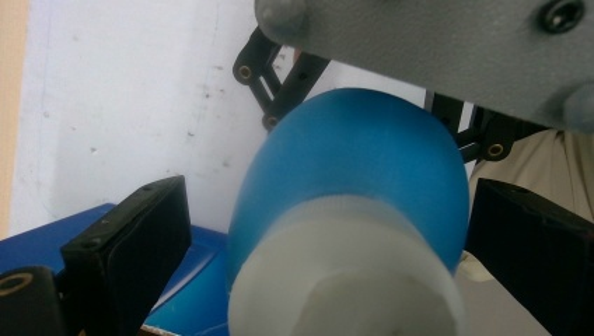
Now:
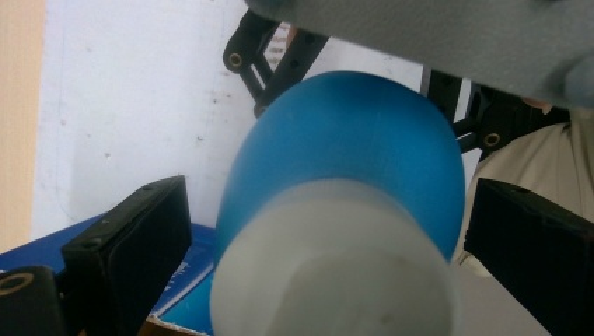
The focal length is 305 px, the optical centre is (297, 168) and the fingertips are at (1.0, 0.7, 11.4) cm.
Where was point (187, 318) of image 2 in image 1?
[172, 322]
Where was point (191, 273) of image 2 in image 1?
[181, 273]
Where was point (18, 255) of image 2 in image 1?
out of view
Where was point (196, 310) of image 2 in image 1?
[183, 312]
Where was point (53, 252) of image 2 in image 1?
[34, 250]
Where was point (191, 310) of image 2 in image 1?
[177, 313]
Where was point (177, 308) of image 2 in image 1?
[162, 310]
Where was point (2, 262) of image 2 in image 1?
out of view
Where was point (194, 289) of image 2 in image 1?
[180, 292]
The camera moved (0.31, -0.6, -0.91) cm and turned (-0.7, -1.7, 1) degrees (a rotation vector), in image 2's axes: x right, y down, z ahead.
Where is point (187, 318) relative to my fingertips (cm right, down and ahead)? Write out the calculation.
In image 1: (172, 322)
Lens distortion: small
With the camera's turn undone = (172, 322) rotated by (0.7, 1.7, -1) degrees = (186, 318)
Parallax in x = 186 − 187 = -1 px, too small to triangulate
Depth by eye ≈ 21.8 cm
Right of the camera ≈ -8.0 cm
Down from the camera ≈ 10.8 cm
Offset = (right, down, depth) − fingertips = (-8.0, 10.8, 21.8) − (1.0, 0.7, 11.4) = (-9.0, 10.1, 10.4) cm
If I closed now, would that point be between the fingertips? no
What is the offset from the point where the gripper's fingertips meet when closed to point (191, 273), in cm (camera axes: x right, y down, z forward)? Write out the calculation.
In image 1: (181, 273)
Lens distortion: small
With the camera's turn undone = (181, 273) rotated by (0.7, 1.7, -1) degrees = (193, 270)
Parallax in y = 270 − 273 = -3 px, too small to triangulate
Depth by eye ≈ 26.5 cm
Right of the camera = (x − centre x) × depth / focal length = (191 − 297) × 26.5 / 305 = -9.2 cm
Down from the camera = (y − centre y) × depth / focal length = (273 − 168) × 26.5 / 305 = 9.1 cm
Offset = (right, down, depth) − fingertips = (-9.2, 9.1, 26.5) − (1.0, 0.7, 11.4) = (-10.2, 8.4, 15.1) cm
If I closed now, would that point be between the fingertips? no
